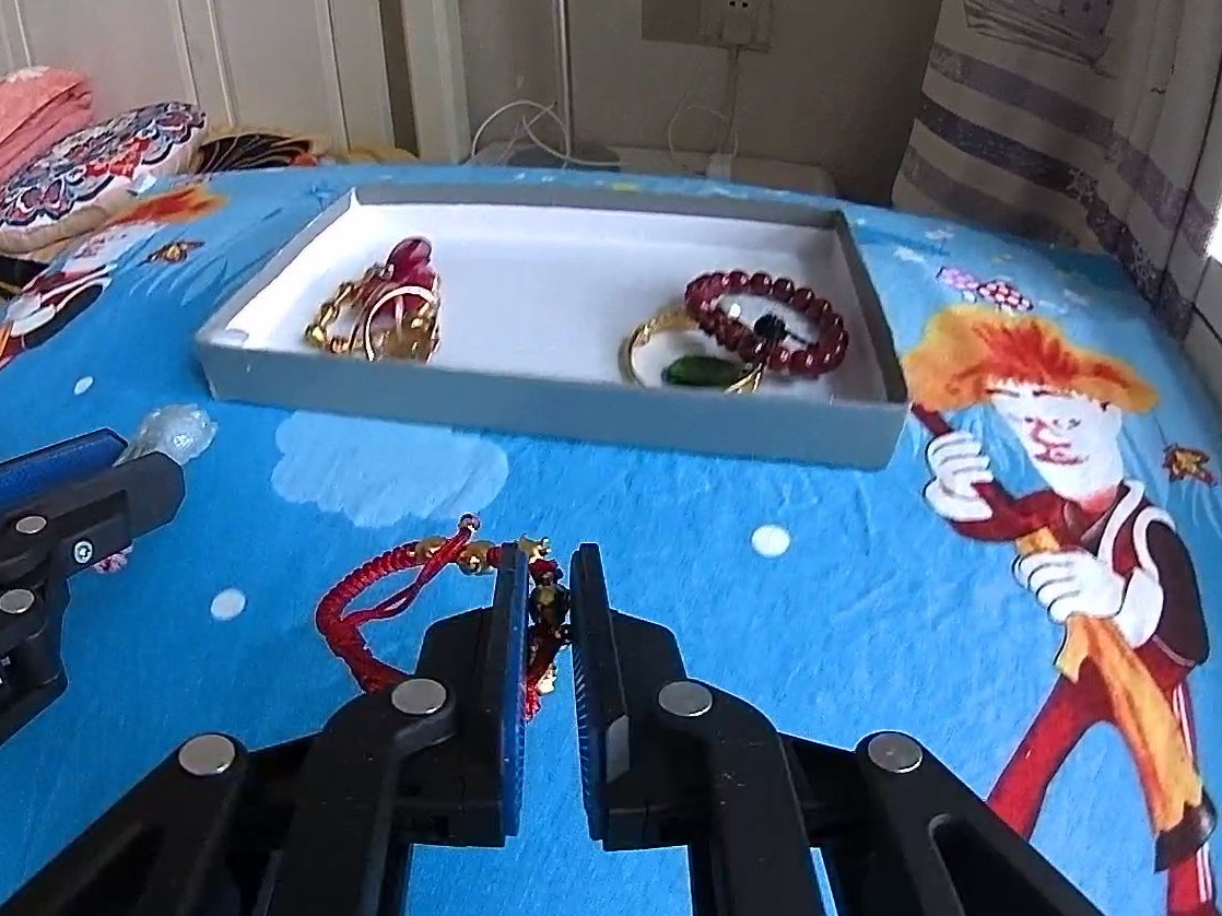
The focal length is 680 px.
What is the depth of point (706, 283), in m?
0.30
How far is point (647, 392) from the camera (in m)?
0.23
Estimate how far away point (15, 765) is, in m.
0.15
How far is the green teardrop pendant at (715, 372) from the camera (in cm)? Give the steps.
Physical size ≈ 3.3 cm
Opposite edges: (665, 369), (746, 374)
Size in the image = √((746 - 665)² + (374 - 369)²) = 81 px
Depth = focal length × physical size / size in the image = 680 × 3.3 / 81 = 27.7 cm
